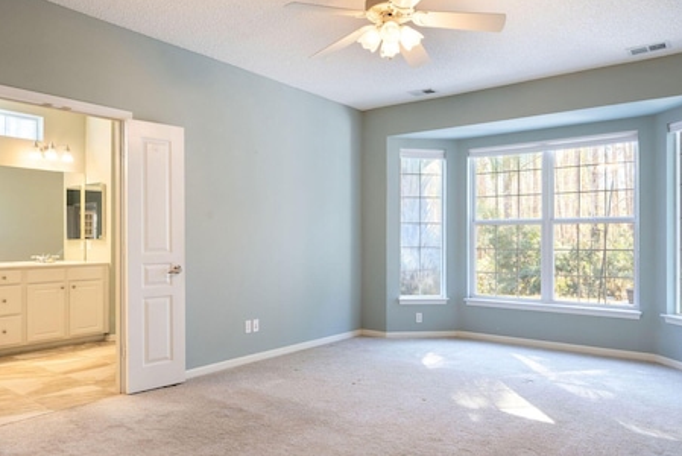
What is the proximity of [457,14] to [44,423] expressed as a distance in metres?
3.67

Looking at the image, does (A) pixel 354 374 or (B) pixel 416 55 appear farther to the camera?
(A) pixel 354 374

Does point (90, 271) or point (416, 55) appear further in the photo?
point (90, 271)

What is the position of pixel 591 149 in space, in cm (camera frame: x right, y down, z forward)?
(273, -85, 592)

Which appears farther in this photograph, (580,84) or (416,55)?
(580,84)

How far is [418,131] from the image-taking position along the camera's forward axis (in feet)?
21.2

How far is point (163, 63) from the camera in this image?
4.53 metres

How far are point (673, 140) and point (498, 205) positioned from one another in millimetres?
1926

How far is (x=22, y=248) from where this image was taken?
6.39 meters

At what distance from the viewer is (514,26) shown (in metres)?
4.18

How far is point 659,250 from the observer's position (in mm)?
5369

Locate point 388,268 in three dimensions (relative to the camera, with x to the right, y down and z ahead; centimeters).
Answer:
(58, 50, 660)

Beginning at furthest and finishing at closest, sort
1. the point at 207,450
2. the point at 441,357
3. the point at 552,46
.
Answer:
the point at 441,357
the point at 552,46
the point at 207,450

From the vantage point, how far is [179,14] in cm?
399

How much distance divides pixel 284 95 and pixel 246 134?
0.74m

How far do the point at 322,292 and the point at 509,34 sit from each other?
3.32 m

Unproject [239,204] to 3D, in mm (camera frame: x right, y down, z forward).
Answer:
(-984, -224, 5210)

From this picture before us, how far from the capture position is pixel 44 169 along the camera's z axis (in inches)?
257

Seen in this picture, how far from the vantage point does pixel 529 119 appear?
570 cm

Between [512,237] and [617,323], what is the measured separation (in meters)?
1.48

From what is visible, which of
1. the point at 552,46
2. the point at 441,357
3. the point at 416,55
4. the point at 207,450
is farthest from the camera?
the point at 441,357

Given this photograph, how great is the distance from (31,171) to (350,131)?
3.85 metres

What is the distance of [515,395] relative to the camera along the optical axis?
4114 millimetres
